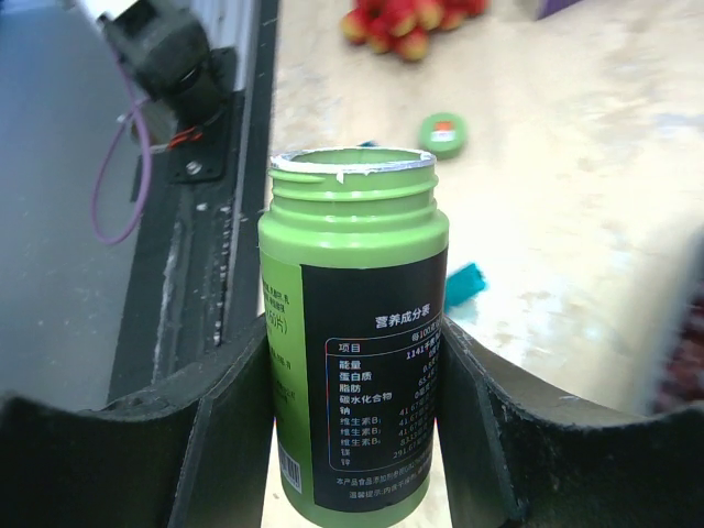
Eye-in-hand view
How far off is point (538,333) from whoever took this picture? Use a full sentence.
Along the camera's viewing axis, point (538,333) is 38.2 cm out.
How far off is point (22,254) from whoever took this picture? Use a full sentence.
Along the camera's viewing axis, point (22,254) is 50.7 cm out.
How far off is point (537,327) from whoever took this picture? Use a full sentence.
Along the camera's viewing axis, point (537,327) is 38.4 cm out.
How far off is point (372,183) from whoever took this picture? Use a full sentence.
Along the camera's viewing axis, point (372,183) is 9.0 cm out.
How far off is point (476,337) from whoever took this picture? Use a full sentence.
Along the camera's viewing axis, point (476,337) is 39.1 cm out.
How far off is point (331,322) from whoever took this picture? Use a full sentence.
Along the camera's viewing axis, point (331,322) is 9.8 cm out.
